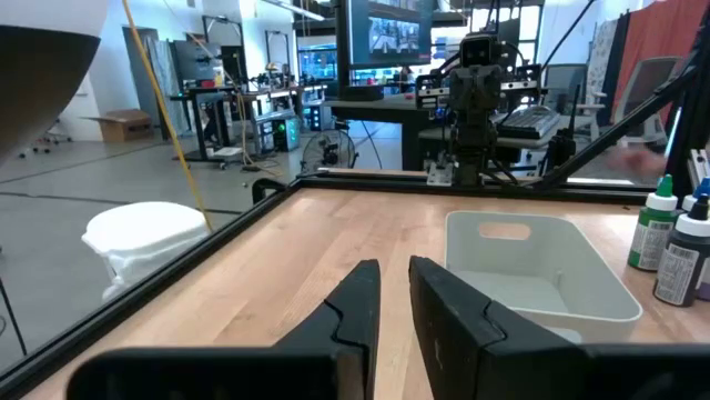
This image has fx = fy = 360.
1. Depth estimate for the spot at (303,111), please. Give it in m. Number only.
4.49
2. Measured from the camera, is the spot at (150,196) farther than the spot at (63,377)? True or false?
True
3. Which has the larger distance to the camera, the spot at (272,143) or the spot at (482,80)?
spot at (272,143)
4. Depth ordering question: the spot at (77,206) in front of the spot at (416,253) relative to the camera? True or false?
False
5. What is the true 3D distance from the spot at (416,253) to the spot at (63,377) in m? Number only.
0.39
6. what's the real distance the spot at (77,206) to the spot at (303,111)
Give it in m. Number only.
2.53
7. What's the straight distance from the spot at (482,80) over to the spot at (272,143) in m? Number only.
4.13
